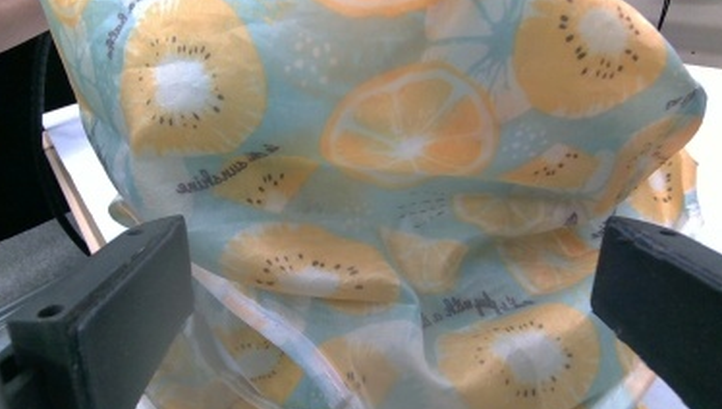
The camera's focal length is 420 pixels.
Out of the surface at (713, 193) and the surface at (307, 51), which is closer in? surface at (307, 51)
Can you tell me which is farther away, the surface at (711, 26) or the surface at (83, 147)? surface at (711, 26)
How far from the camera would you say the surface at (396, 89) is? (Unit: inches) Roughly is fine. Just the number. 4
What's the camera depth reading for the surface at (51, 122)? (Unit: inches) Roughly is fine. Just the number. 20
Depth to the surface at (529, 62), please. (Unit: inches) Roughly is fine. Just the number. 3
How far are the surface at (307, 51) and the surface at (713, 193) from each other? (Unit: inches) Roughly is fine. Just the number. 11
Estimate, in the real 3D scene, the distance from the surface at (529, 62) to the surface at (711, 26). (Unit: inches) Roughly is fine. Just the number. 61
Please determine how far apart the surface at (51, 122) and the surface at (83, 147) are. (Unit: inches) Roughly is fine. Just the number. 5
